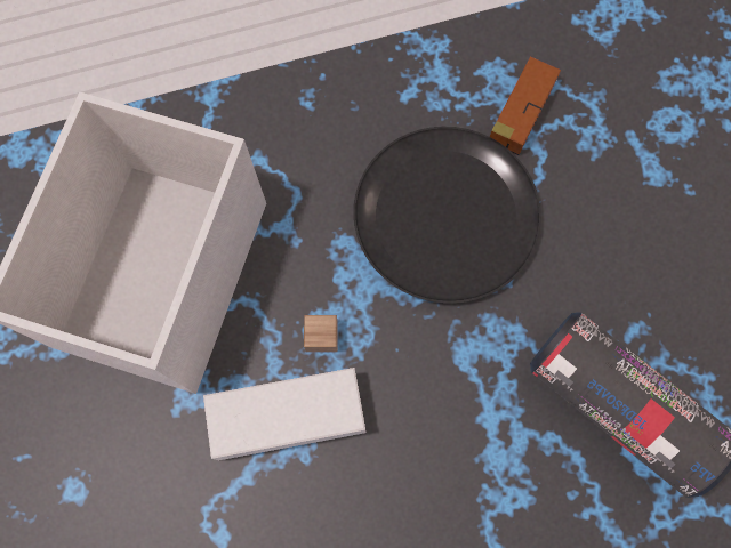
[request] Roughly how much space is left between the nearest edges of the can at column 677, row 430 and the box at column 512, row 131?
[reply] About 132 mm.
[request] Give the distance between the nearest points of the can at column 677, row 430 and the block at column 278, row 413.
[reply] About 118 mm.
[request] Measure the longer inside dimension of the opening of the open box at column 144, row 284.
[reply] About 140 mm.
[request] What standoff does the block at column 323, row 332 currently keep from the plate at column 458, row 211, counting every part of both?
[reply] About 44 mm.
